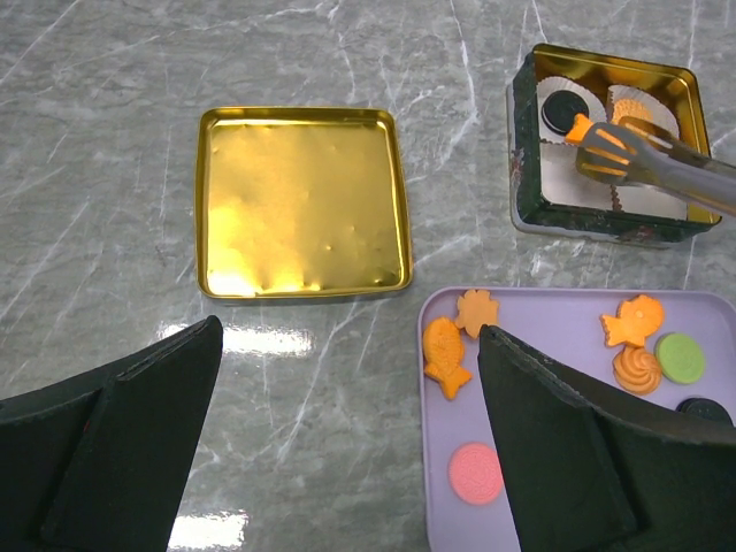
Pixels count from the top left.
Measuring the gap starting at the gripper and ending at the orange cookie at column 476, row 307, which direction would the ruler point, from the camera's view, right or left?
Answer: right
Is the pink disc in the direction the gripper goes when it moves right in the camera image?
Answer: yes
